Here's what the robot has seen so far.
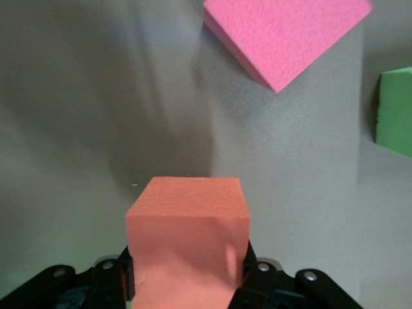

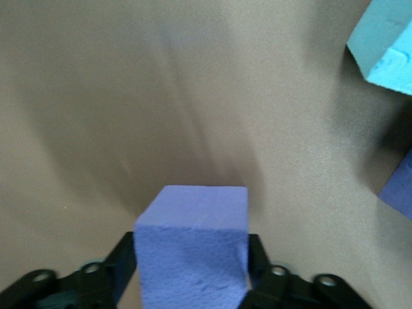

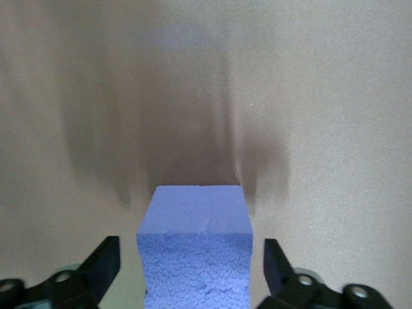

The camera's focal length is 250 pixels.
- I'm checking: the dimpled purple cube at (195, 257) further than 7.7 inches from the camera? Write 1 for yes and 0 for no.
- 0
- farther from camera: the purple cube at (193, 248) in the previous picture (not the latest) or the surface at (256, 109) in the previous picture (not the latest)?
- The surface at (256, 109) in the previous picture (not the latest).
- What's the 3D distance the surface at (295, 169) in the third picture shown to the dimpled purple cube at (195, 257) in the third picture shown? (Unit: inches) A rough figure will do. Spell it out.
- Three inches.
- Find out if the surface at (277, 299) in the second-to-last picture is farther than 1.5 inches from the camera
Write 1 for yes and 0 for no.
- 1
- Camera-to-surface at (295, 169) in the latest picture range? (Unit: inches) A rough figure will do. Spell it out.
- Seven inches.
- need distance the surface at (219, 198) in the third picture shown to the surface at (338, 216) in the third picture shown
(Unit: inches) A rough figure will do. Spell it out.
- Three inches.
